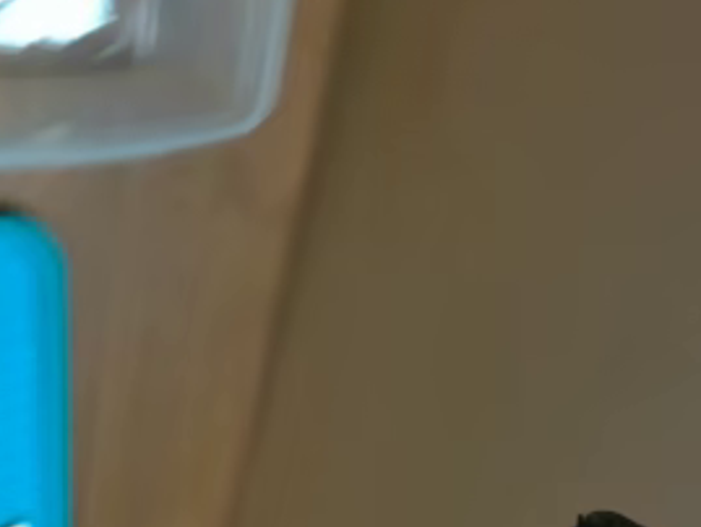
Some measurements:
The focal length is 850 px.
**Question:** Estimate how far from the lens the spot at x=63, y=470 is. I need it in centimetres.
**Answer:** 55.0 centimetres

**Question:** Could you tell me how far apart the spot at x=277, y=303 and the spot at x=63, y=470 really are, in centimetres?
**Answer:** 20.9 centimetres

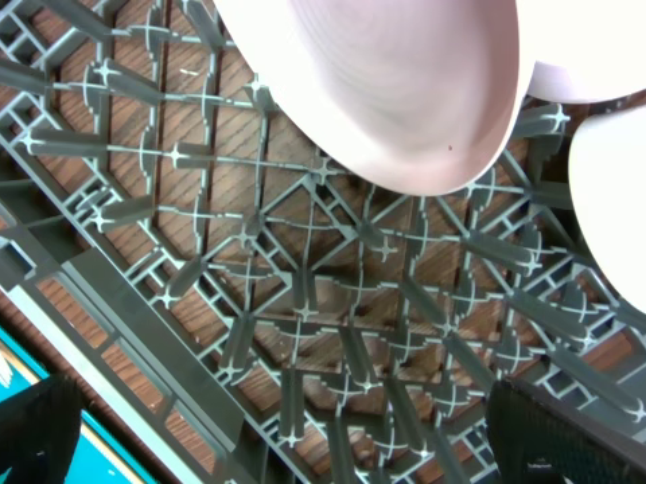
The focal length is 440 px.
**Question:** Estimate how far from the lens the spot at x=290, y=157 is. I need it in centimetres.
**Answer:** 29.5 centimetres

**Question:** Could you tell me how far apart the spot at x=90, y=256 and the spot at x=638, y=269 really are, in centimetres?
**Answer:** 30.8 centimetres

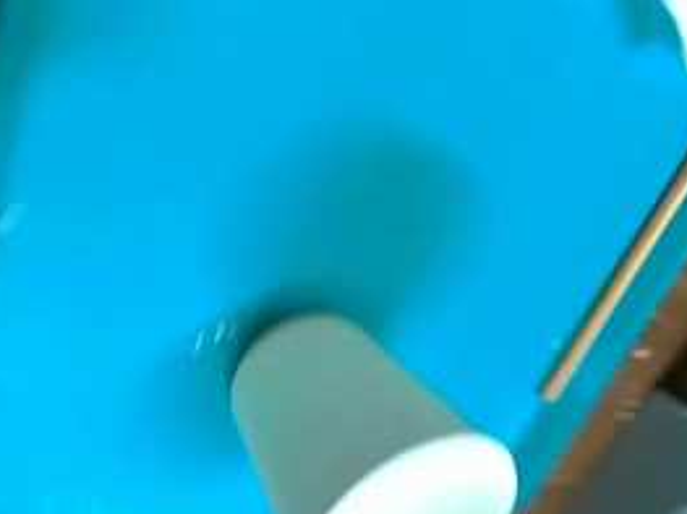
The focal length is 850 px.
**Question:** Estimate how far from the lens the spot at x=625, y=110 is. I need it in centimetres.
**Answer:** 33.0 centimetres

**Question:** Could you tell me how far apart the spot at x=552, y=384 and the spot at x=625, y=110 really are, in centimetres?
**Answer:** 13.3 centimetres

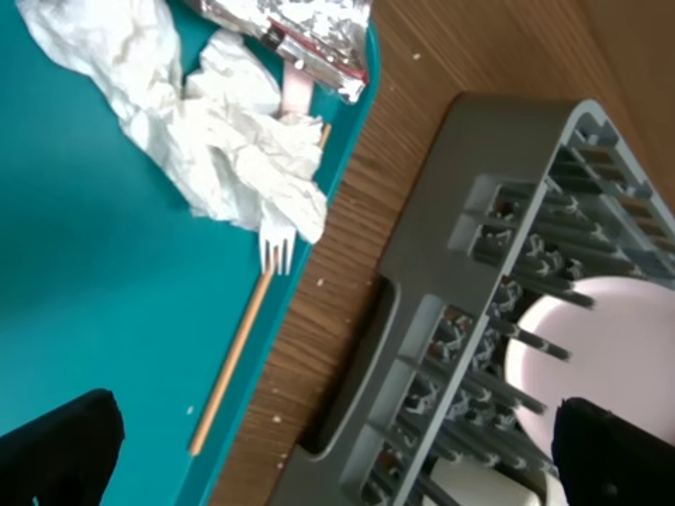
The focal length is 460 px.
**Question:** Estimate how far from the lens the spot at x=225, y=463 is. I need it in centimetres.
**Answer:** 33.5 centimetres

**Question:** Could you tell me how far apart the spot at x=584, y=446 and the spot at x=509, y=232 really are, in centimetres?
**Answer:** 23.6 centimetres

